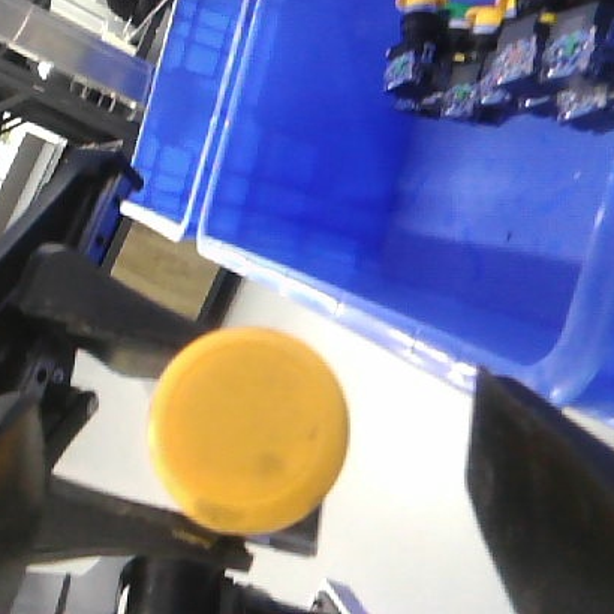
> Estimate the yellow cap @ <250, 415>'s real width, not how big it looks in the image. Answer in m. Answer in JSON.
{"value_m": 0.038}
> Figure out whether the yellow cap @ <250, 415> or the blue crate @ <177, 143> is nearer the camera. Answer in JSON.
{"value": "yellow cap"}
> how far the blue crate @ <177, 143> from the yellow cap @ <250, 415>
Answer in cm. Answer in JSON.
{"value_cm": 91.8}
